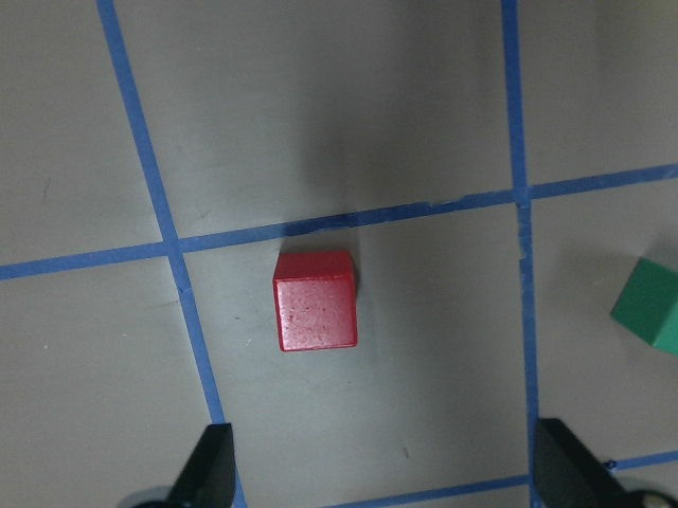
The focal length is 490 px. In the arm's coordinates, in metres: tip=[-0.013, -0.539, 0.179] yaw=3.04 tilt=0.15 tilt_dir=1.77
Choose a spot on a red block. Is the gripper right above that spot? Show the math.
Red block: pixel (314, 283)
Where the gripper would land: (353, 294)
Error right in the image ≈ -0.023 m
Error up in the image ≈ 0.008 m
Image right, in the arm's axes = (cos(yaw), sin(yaw)) = (cos(3.04), sin(3.04)) = (-0.995, 0.101)
Image up, in the arm's axes = (-sin(yaw), cos(yaw)) = (-0.101, -0.995)
Move = error right · image right + error up · image up = -0.023 · (-0.995, 0.101) + 0.008 · (-0.101, -0.995) = (0.022, -0.010) m
Target = tip + move = (-0.013, -0.539) + (0.022, -0.010) = (0.009, -0.549) m
Distance to move = √(0.022² + (-0.010)²) = 0.024 m
Lined up (within 0.02 m)? 0.024 ≥ 0.02, so no
